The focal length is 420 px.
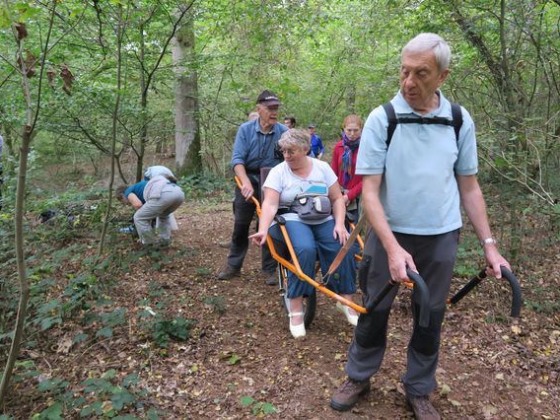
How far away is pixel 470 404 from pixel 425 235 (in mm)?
1376

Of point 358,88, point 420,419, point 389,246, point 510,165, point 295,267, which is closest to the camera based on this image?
point 389,246

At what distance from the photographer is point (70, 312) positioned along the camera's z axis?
3.74 m

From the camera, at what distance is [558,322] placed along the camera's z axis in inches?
154

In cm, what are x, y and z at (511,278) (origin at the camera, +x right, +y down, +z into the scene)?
(110, 33, 198)

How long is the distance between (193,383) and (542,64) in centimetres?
443

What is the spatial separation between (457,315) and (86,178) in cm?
777

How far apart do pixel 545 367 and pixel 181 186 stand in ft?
28.7

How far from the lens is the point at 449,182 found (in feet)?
7.09

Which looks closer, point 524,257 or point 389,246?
point 389,246

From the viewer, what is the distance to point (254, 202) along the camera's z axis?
430 centimetres

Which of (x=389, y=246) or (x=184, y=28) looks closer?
(x=389, y=246)

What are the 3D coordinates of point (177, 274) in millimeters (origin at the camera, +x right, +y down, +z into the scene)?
(-1203, 762, 4955)

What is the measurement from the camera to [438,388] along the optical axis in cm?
288

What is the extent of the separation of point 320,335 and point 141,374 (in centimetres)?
146

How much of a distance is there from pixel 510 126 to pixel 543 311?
198cm

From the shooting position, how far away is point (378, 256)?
2.33 meters

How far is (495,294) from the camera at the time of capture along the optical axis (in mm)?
4266

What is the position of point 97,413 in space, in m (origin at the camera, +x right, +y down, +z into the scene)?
(-1.07, 1.19, 2.46)

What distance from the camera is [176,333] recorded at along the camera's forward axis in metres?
3.50

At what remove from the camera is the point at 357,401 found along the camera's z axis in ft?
8.81

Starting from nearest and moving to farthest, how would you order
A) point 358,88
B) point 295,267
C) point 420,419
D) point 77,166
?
point 420,419 → point 295,267 → point 358,88 → point 77,166

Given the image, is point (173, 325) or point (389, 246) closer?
point (389, 246)
